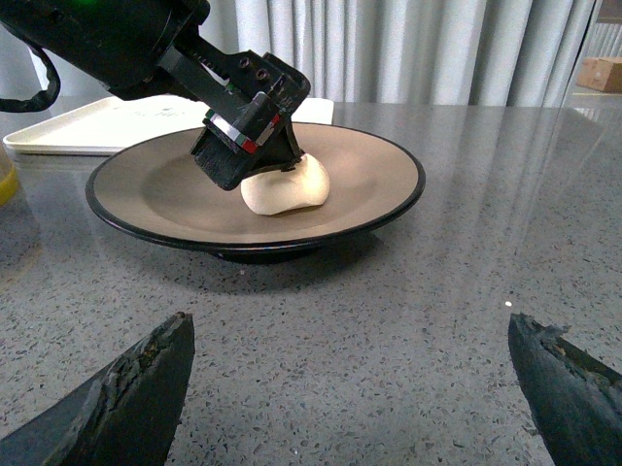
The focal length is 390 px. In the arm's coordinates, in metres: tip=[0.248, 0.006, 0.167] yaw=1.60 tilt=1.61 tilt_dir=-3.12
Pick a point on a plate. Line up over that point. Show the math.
Plate: pixel (150, 191)
Spot straight below the gripper: below the image
Error right in the image ≈ -0.118 m
Error up in the image ≈ 0.168 m
Image right, in the arm's axes = (cos(yaw), sin(yaw)) = (cos(1.60), sin(1.60)) = (-0.029, 1.000)
Image up, in the arm's axes = (-sin(yaw), cos(yaw)) = (-1.000, -0.029)
Move = error right * image right + error up * image up = -0.118 * (-0.029, 1.000) + 0.168 * (-1.000, -0.029) = (-0.165, -0.123) m
New position = tip + move = (0.248, 0.006) + (-0.165, -0.123) = (0.083, -0.117) m
Distance to move = sqrt((-0.165)^2 + (-0.123)^2) = 0.206 m
Already lined up (within 0.02 m)? 0.206 >= 0.02, so no
